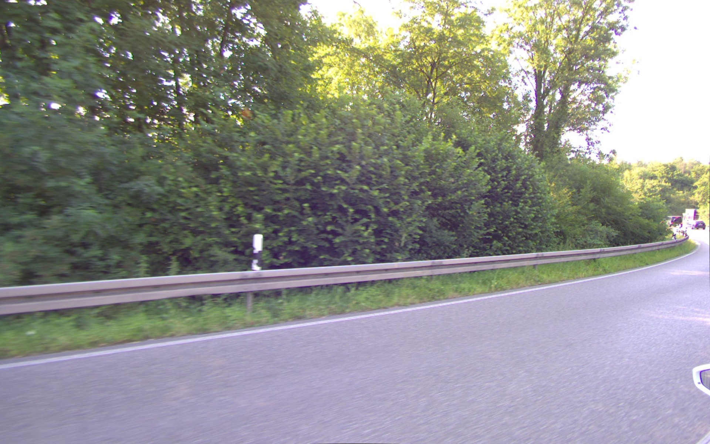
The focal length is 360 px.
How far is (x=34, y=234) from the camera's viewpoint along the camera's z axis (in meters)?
5.31

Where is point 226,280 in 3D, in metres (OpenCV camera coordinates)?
(-2.02, 0.82, 5.61)

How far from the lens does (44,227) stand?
5809mm

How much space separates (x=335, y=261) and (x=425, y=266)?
193 centimetres

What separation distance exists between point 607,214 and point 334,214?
17.6m

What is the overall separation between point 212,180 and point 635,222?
2279 centimetres

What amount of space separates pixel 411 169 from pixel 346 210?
10.5 feet

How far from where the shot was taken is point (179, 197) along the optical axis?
7.17 metres

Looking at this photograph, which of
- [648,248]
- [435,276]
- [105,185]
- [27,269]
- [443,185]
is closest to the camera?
[27,269]

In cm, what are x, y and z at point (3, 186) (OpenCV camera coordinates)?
(-533, -56, 547)

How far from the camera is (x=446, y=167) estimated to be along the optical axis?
10.00m

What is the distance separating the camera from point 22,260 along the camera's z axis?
507cm

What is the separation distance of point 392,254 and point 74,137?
20.0 ft

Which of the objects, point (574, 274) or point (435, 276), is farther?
point (574, 274)

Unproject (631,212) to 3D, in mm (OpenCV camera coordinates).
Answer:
(13880, -574, 18444)

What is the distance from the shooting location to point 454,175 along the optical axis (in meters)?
10.9

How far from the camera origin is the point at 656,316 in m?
5.93

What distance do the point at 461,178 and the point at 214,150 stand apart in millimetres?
6387

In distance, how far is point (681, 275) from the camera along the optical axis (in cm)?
1055

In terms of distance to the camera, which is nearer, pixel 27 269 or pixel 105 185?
pixel 27 269

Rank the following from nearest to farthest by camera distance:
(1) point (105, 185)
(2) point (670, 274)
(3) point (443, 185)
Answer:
(1) point (105, 185), (3) point (443, 185), (2) point (670, 274)

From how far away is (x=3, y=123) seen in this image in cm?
587

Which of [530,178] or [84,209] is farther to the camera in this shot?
[530,178]
